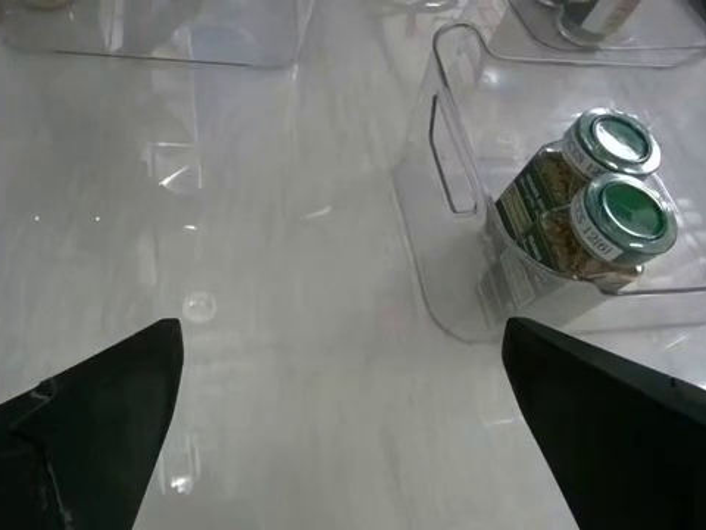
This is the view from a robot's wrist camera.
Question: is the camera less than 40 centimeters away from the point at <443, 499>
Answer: Yes

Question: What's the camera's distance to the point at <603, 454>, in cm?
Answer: Maybe 8.1 centimeters.

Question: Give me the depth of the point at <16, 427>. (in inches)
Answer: 2.2 inches.

